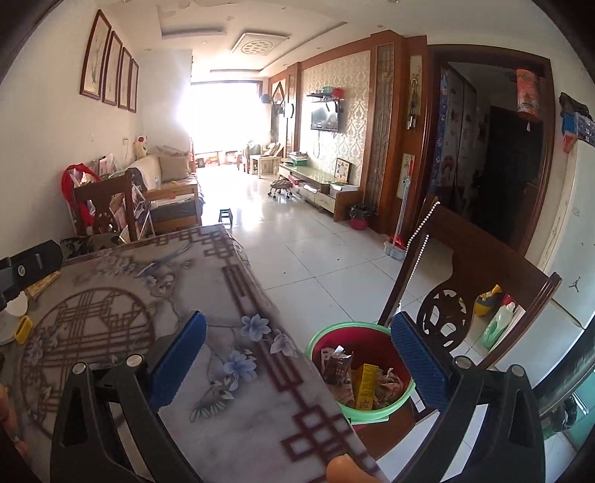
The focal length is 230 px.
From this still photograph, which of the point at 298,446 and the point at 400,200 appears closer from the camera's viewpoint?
the point at 298,446

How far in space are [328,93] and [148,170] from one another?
2545mm

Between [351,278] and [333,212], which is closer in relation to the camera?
[351,278]

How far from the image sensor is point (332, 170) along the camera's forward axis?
10.503ft

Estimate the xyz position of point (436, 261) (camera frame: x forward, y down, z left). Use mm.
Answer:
(2021, 114, -1408)

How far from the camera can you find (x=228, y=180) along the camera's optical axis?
4.391m

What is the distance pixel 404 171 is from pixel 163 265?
7.430 feet

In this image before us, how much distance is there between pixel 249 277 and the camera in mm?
526

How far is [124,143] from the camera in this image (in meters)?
1.810

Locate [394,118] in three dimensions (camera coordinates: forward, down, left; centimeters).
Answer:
(188.3, -133.8, -97.5)

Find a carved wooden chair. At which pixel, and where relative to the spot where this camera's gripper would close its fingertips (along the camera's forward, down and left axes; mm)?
(469,282), offset (292, 39, -399)

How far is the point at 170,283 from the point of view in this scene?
0.483 metres

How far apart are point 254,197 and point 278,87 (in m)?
2.848

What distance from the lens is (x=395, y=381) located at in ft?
1.334

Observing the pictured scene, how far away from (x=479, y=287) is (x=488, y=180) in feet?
11.324

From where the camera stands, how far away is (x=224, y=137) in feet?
15.595

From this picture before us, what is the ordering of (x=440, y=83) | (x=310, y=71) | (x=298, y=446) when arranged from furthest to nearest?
(x=310, y=71)
(x=440, y=83)
(x=298, y=446)

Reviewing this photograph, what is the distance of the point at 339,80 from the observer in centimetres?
251.6
